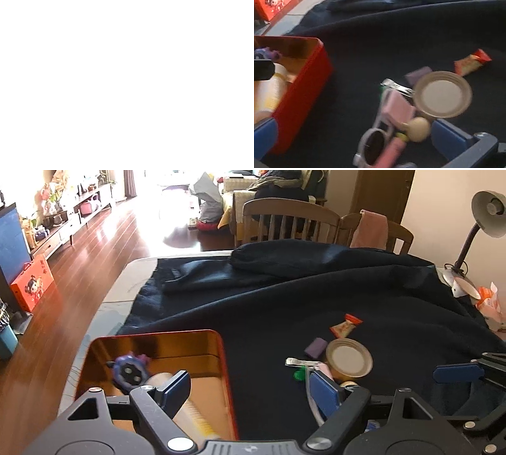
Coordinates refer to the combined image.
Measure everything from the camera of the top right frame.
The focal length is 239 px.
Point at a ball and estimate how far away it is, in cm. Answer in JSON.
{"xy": [418, 128], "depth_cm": 26.7}
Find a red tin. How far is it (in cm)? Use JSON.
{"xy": [303, 96], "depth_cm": 33.8}
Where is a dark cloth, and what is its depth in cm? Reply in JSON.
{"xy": [504, 26], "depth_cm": 34.2}
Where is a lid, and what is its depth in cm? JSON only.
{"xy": [444, 94], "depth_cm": 29.4}
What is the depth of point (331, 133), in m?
0.318
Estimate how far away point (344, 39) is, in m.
0.436
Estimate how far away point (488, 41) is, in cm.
34.7
